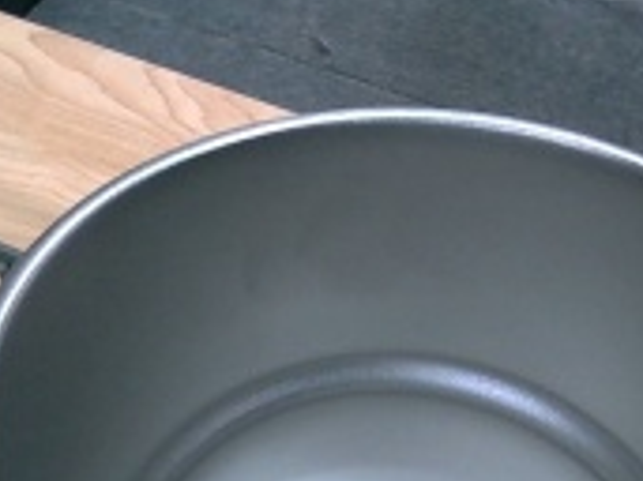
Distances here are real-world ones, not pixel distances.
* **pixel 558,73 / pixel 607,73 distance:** 0.3 feet
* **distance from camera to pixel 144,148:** 1.1 feet
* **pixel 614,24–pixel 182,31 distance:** 2.4 feet
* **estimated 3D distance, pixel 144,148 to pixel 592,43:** 4.0 feet
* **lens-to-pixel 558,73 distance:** 4.4 feet
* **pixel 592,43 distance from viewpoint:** 4.5 feet
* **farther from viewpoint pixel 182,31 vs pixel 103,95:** Pixel 182,31
